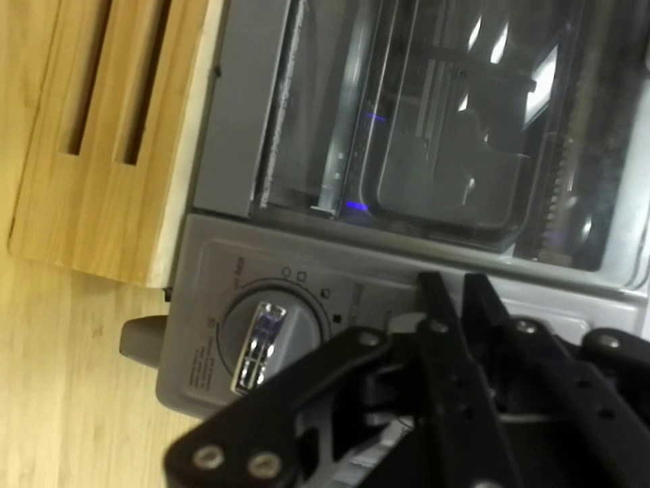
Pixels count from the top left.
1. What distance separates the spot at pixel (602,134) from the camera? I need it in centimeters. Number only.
18.0
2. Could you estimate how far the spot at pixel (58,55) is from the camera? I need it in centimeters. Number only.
19.6
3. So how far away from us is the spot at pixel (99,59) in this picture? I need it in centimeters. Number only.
19.2
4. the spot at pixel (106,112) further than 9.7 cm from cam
Yes.
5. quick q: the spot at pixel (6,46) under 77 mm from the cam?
No.
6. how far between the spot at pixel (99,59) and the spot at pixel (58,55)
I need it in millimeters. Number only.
16
